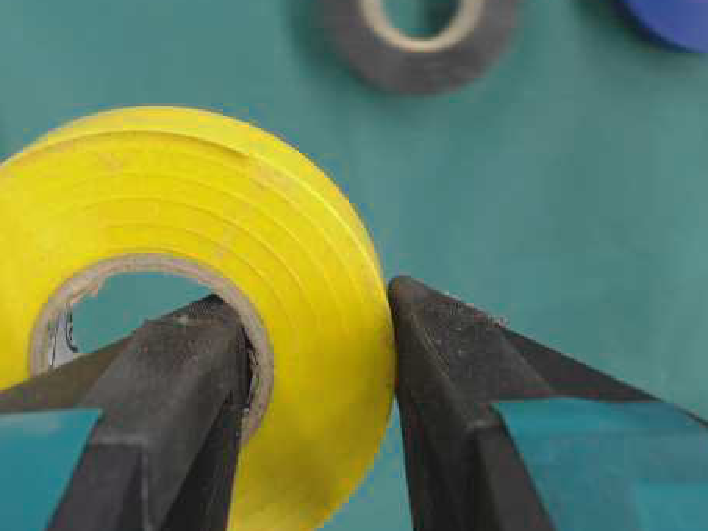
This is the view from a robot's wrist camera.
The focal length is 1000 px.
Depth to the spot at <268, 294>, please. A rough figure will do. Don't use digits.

fourteen centimetres

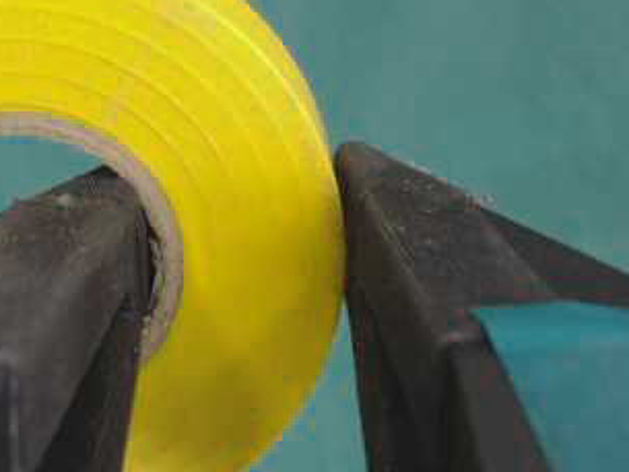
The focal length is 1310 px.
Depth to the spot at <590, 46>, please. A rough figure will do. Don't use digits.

thirty-six centimetres

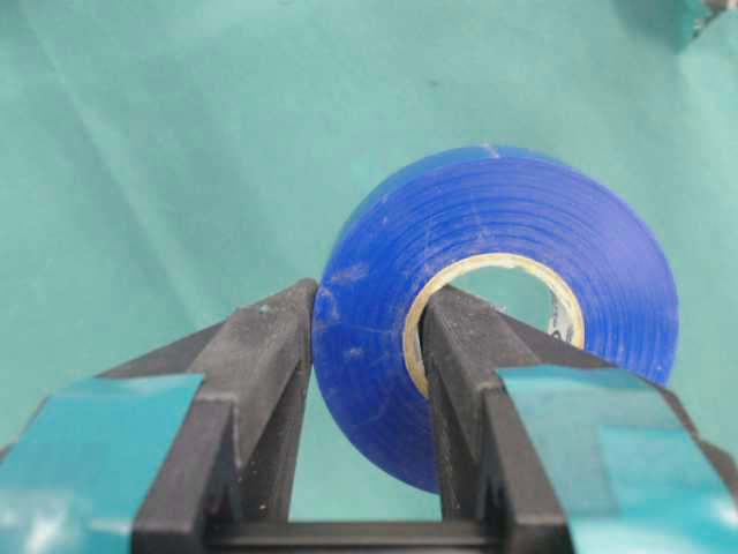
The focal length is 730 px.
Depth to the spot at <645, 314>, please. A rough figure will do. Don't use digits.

fourteen centimetres

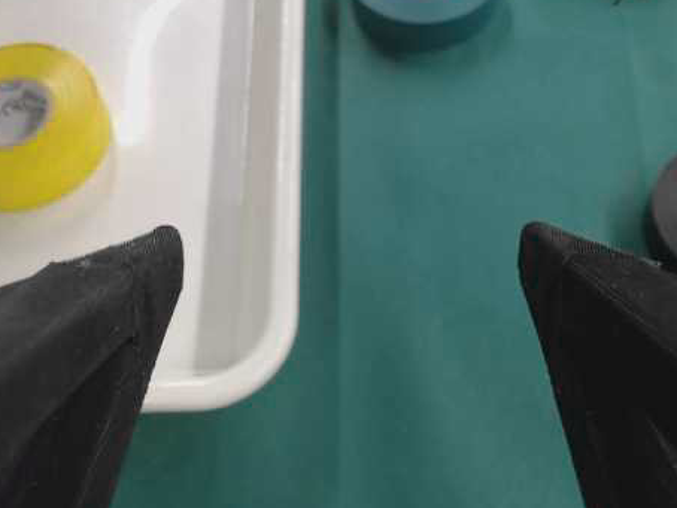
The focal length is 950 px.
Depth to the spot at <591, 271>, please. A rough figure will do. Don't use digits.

thirteen centimetres

